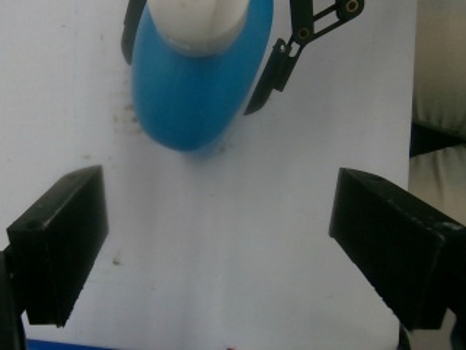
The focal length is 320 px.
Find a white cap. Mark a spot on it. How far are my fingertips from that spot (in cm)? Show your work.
Where the fingertips would meet: at (215, 196), depth ≈ 11.4 cm
White cap: at (200, 25), depth ≈ 9.7 cm
Ahead = object depth - fingertip depth = 9.7 - 11.4 = -1.7 cm
Right of the fingertips ≈ -0.6 cm
Down from the fingertips ≈ -5.3 cm
Total distance = √(ahead² + right² + down²) = √((-1.7)² + (-0.6)² + (-5.3)²) = 5.6 cm
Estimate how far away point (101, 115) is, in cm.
29.4
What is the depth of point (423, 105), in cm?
40.6
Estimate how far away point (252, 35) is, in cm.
11.7
